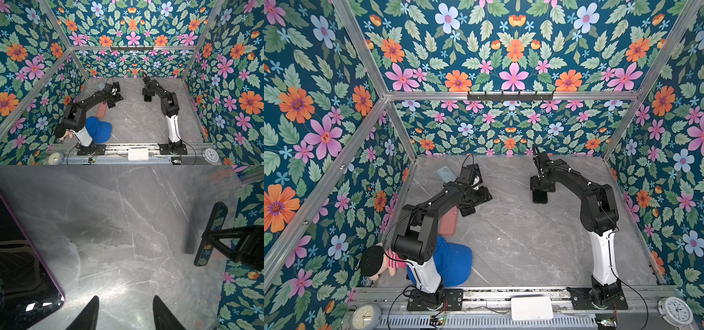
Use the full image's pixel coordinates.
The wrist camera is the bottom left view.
How far is the phone @ column 218, row 221 from my fingertips?

29.2cm

